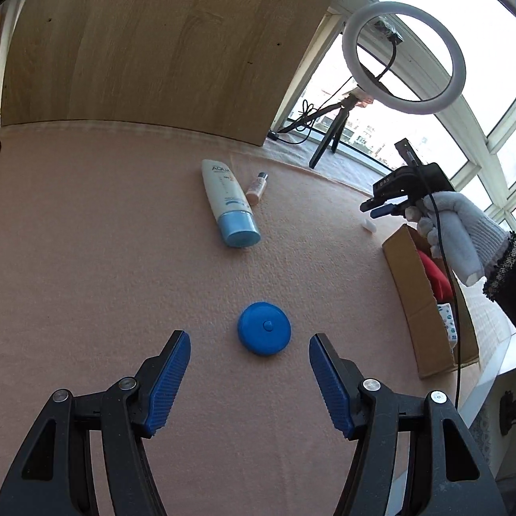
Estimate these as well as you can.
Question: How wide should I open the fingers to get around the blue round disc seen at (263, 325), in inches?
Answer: I'd estimate 1.9 inches.

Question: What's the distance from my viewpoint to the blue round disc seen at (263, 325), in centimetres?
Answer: Somewhere near 21.5 centimetres.

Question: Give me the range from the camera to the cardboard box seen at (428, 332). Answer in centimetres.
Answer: I'd estimate 28.1 centimetres.

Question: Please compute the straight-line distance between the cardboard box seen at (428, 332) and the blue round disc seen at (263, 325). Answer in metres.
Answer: About 0.262 metres.

